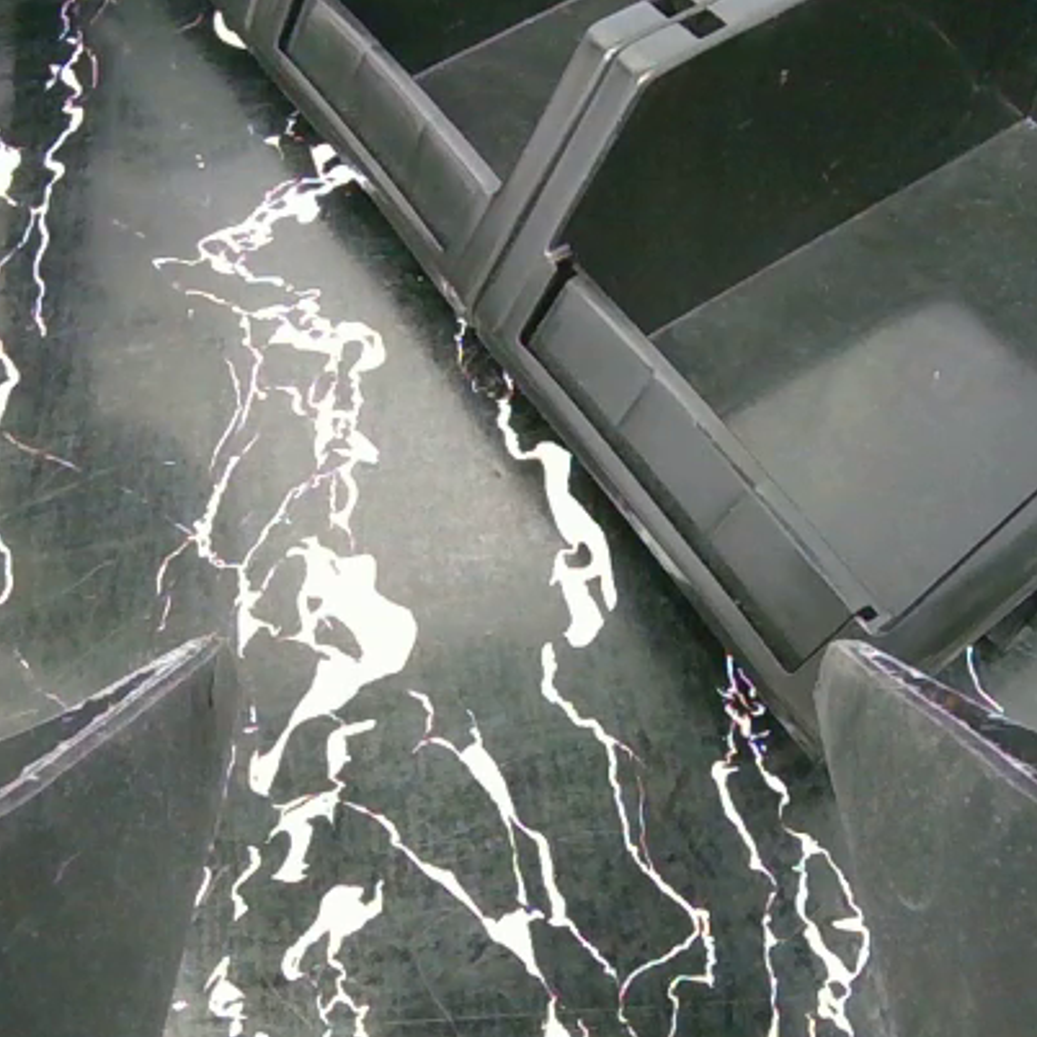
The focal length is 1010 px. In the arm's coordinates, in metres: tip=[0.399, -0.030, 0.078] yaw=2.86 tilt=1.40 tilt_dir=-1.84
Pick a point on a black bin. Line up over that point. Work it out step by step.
Black bin: at (906, 279)
Going straight down, the gripper lands at: (555, 791)
Error right in the image ~ 0.092 m
Error up in the image ~ 0.125 m
Image right, in the arm's axes = (cos(yaw), sin(yaw)) = (cos(2.86), sin(2.86)) = (-0.961, 0.278)
Image up, in the arm's axes = (-sin(yaw), cos(yaw)) = (-0.278, -0.961)
Move = error right * image right + error up * image up = 0.092 * (-0.961, 0.278) + 0.125 * (-0.278, -0.961) = (-0.123, -0.095) m
Target = tip + move = (0.399, -0.030) + (-0.123, -0.095) = (0.276, -0.125) m
Length of the move = sqrt((-0.123)**2 + (-0.095)**2) = 0.155 m
Lined up to begin with (within 0.02 m)? 0.155 >= 0.02, so no
